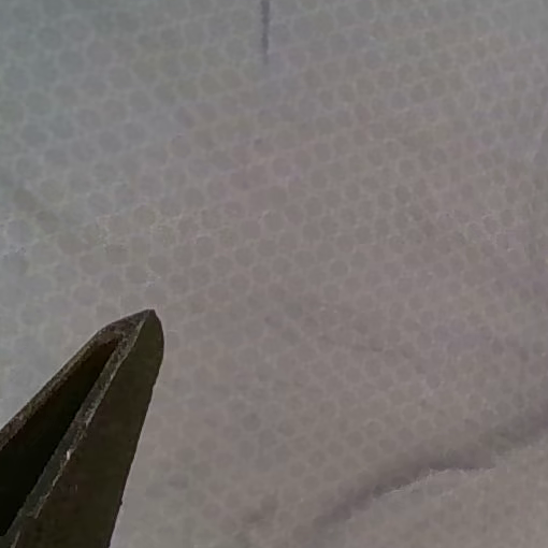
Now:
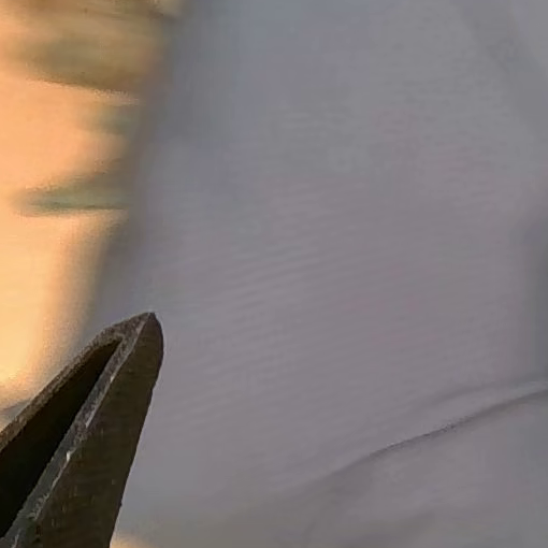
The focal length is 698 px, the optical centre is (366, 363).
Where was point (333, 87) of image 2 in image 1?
out of view
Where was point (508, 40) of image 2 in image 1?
out of view
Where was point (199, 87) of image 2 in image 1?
out of view
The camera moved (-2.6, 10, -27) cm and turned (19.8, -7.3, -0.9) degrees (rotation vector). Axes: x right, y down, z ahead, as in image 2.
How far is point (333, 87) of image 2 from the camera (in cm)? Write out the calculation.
In image 1: out of view, so can't triangulate
Depth by eye ≈ 52.0 cm
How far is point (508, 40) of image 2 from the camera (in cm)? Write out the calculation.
In image 1: out of view, so can't triangulate
Depth by eye ≈ 57.0 cm
